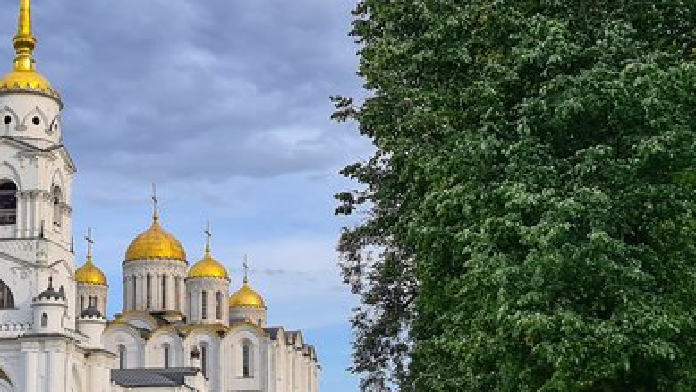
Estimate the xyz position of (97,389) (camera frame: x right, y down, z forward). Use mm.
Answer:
(-17966, 13896, 76240)

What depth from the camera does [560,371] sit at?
14.6m

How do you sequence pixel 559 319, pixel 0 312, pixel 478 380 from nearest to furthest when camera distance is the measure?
1. pixel 559 319
2. pixel 478 380
3. pixel 0 312

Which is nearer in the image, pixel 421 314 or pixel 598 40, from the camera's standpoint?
pixel 598 40

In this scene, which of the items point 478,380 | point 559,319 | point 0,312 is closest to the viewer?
point 559,319

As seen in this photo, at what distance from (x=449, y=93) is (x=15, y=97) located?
63.6 m

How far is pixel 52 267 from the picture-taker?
7309 centimetres

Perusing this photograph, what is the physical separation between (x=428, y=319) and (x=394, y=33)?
641 centimetres

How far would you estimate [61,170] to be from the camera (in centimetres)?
7691

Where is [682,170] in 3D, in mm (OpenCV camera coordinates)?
(4360, -316, 15167)

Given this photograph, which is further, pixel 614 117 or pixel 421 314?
pixel 421 314

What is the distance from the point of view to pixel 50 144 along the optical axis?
75344 mm

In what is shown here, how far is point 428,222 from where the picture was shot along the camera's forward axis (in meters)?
16.8

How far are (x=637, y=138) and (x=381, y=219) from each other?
8.77 m

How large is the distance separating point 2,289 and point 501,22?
62.9 metres

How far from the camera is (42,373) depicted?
6896 centimetres

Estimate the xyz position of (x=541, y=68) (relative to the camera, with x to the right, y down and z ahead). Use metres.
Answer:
(2.70, -1.80, 16.12)

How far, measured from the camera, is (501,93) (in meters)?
16.2

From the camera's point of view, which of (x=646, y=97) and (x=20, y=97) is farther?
(x=20, y=97)

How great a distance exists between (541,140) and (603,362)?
332 cm

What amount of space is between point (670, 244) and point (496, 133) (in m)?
2.77

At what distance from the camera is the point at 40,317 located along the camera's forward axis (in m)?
70.2

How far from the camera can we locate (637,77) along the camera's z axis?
1448 centimetres
